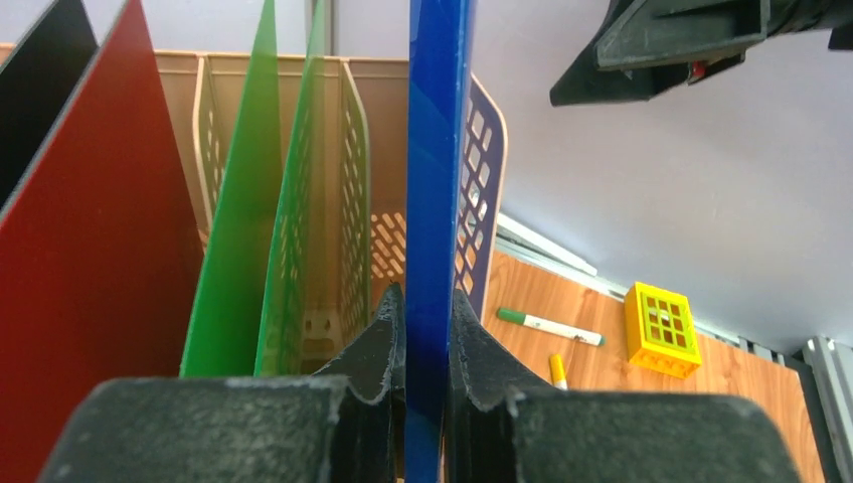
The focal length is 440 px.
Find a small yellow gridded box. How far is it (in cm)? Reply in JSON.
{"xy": [659, 319], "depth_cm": 48.5}
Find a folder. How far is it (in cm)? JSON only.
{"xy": [99, 235], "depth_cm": 16.7}
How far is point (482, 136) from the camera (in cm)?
26.1
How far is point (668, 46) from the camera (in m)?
0.226
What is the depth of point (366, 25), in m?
0.537
